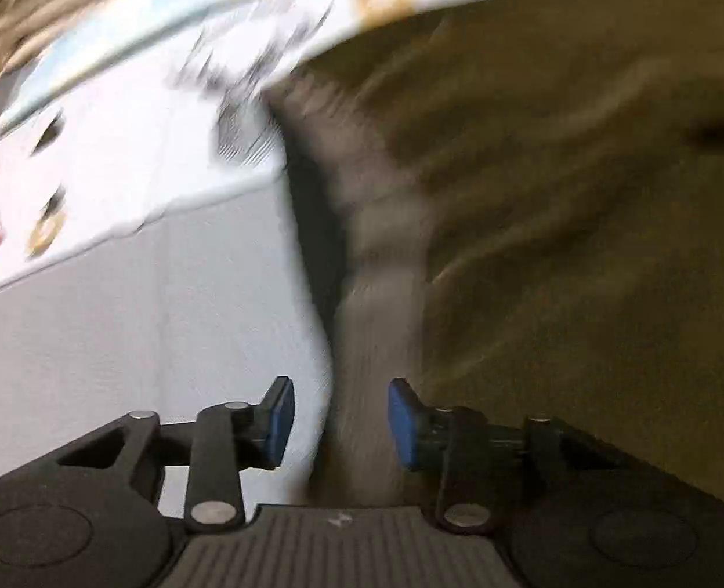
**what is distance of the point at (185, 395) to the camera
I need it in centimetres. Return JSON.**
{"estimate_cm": 24.1}

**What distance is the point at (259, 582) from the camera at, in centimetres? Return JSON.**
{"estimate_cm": 4.6}

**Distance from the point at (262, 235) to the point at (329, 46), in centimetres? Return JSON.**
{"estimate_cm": 16.3}

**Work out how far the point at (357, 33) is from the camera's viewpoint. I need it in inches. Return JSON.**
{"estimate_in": 11.9}

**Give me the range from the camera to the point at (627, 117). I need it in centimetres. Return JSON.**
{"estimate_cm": 21.9}

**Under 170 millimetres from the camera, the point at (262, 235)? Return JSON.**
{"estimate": false}

